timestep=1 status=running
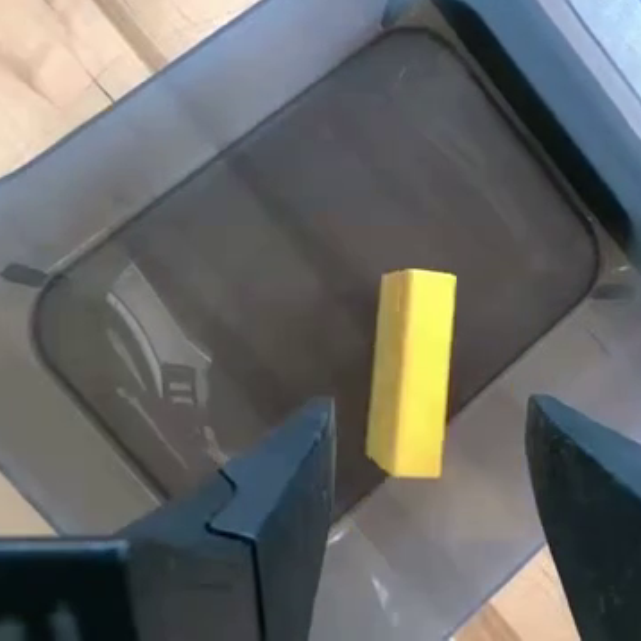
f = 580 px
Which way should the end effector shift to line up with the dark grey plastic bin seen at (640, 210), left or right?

The answer is right.

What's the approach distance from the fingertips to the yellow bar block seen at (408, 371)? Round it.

It's 6 cm.

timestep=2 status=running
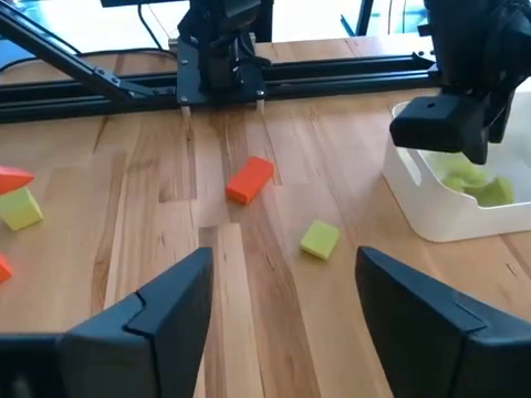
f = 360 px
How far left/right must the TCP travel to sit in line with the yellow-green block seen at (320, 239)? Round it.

It comes to 5 cm right.

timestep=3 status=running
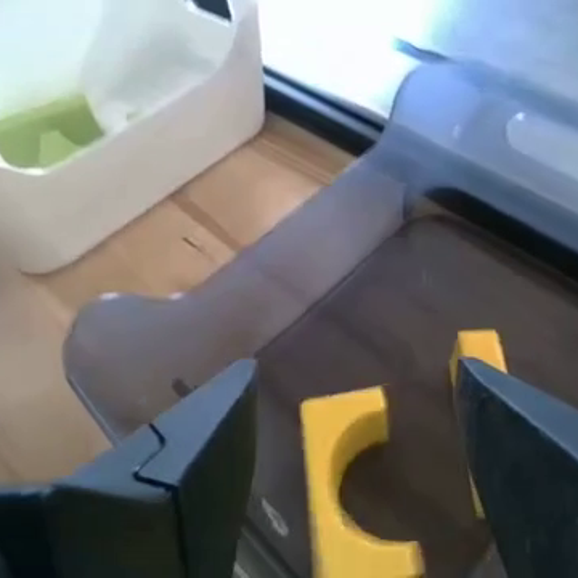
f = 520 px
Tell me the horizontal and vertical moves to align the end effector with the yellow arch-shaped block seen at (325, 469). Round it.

I'd say 1 cm left and 6 cm down.

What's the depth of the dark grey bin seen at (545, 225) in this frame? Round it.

24 cm, roughly.

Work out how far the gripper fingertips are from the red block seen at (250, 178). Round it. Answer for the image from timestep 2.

My estimate: 31 cm.

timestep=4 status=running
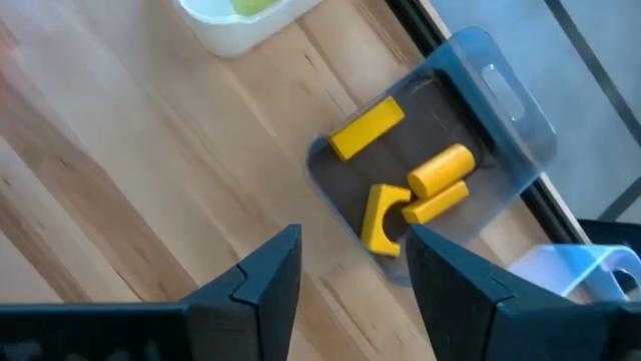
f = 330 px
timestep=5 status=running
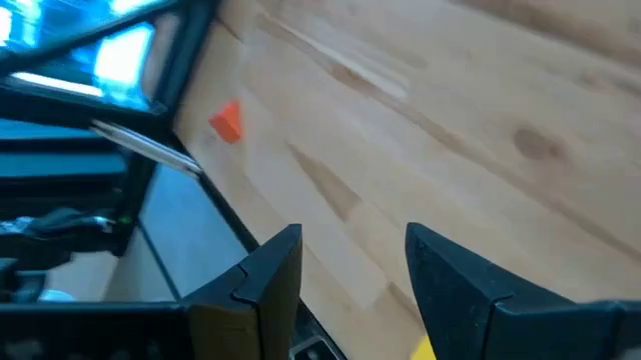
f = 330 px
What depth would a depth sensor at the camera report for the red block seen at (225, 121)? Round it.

That's 42 cm.

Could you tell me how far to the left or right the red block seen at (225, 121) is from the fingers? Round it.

Looks like 14 cm left.

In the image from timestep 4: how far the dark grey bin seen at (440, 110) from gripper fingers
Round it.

Looks like 28 cm.

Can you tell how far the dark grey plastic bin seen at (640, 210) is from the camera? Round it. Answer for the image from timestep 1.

Roughly 20 cm from the viewpoint.

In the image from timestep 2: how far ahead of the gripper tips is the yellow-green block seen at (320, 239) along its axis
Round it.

Estimated 22 cm.

